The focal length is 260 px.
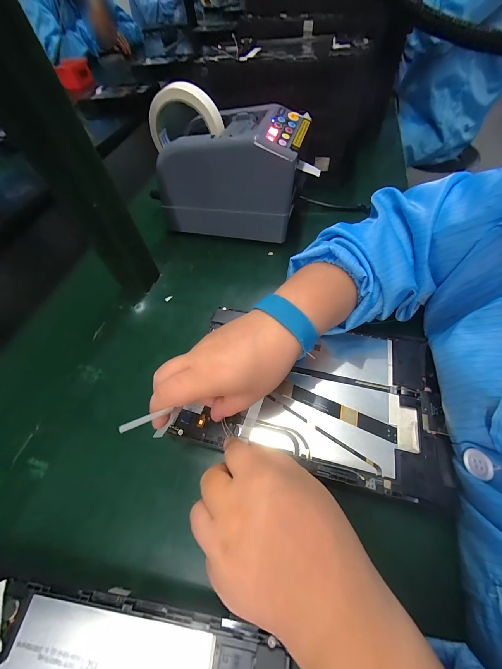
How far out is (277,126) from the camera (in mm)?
300

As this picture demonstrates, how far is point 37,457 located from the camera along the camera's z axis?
0.817ft

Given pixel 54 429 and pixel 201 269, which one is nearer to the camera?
pixel 54 429

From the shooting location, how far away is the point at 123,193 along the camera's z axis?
709 mm

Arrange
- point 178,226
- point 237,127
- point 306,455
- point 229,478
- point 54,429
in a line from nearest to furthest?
point 229,478 → point 306,455 → point 54,429 → point 237,127 → point 178,226

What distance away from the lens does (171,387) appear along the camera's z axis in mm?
178

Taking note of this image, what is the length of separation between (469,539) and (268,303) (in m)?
0.210

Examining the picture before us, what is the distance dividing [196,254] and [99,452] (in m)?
0.278

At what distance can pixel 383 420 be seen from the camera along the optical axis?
228 mm

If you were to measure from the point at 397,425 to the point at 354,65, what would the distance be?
477 millimetres

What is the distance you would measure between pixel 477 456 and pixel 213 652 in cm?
20.6

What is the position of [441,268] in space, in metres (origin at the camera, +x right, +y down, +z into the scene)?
(0.168, -0.059, 0.228)

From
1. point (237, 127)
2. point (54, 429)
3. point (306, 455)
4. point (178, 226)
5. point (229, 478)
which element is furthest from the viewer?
point (178, 226)

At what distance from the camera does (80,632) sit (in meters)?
0.166

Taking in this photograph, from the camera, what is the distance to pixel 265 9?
49.6 cm

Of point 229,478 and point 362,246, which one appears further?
point 362,246

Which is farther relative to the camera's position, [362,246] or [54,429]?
[54,429]

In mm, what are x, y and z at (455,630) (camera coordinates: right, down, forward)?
(130, 188, 166)

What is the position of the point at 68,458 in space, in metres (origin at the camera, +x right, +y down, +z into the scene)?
(-0.172, 0.117, 0.244)

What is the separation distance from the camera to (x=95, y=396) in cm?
27.7

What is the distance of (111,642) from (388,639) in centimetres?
16.6

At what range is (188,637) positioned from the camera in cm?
16.0

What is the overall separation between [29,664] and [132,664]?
2.53 inches
